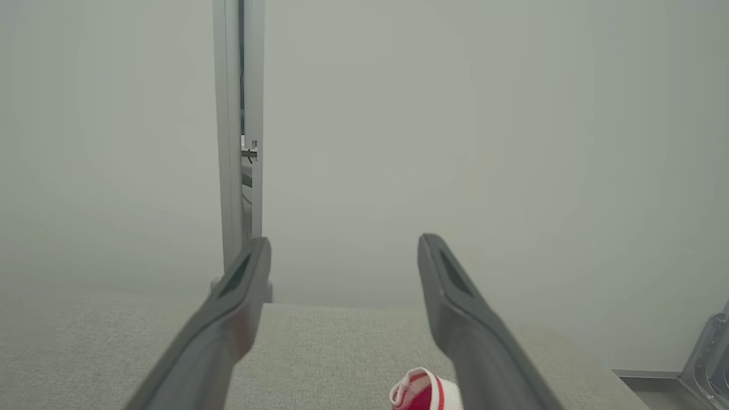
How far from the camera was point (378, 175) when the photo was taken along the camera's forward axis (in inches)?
25.11

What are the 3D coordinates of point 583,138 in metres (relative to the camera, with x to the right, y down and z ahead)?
(0.361, -0.110, 0.632)

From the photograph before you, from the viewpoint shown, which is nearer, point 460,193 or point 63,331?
point 63,331

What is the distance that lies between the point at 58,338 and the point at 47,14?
1.742ft

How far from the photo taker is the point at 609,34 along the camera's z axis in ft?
1.93

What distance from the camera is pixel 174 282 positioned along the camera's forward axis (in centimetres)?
66.7

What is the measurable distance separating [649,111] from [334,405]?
67.3 centimetres

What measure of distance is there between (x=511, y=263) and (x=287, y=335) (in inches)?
19.11

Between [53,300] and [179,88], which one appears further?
[179,88]

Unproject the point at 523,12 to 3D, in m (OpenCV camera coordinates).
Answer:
(0.240, -0.292, 0.576)

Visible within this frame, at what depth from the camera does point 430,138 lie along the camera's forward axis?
2.050ft

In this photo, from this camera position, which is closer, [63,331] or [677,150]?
[63,331]

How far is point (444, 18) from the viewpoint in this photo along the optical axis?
1.889 ft

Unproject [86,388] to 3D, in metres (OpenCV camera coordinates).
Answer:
(-0.210, 0.138, 0.254)

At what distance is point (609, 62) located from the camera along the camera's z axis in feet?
1.97

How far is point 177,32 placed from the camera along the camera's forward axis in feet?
1.84

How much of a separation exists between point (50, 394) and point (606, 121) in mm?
783

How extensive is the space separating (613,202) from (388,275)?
0.41 m

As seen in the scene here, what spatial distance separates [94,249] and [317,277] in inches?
16.39

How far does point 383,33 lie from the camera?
0.58 m

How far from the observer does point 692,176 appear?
655 mm
